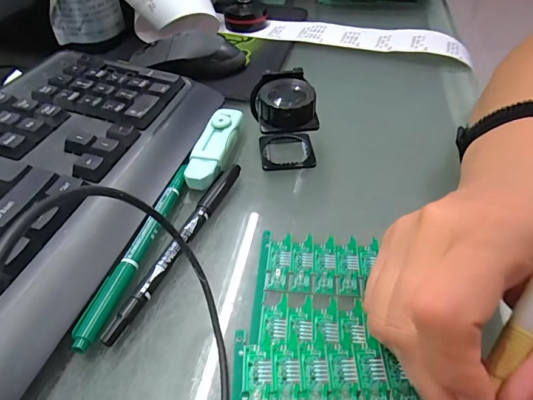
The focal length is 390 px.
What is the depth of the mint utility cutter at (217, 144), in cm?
29.1
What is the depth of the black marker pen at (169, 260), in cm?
23.2
